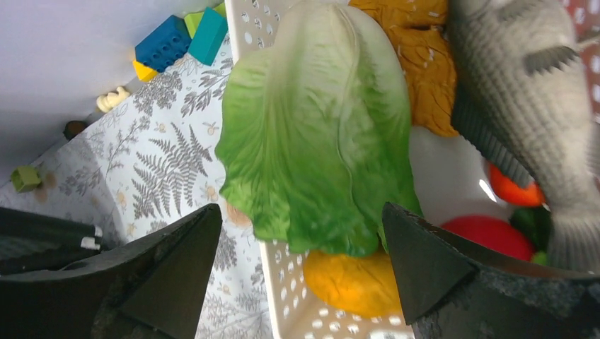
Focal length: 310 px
How big is the gap between the gripper tips and the green lettuce leaf seen at column 318, row 127? I need it in millimetres.
50mm

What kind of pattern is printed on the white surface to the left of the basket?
Fern and leaf prints

If the hand keeps moving straight where it points, how far until the fingertips are level with the grey fish seen at column 524, row 92? I need it in millimetres.
49mm

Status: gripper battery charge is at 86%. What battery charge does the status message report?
86%

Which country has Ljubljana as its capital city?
Slovenia

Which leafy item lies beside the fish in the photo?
A lettuce leaf

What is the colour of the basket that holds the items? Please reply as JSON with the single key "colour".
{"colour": "white"}

